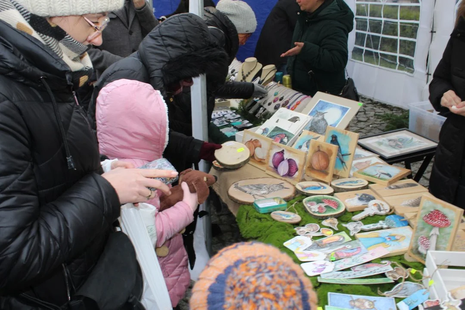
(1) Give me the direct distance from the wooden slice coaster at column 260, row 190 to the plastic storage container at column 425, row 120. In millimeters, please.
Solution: 1163
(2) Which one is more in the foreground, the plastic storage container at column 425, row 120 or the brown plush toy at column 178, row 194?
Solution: brown plush toy
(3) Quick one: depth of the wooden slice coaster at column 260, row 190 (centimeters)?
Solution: 178.8
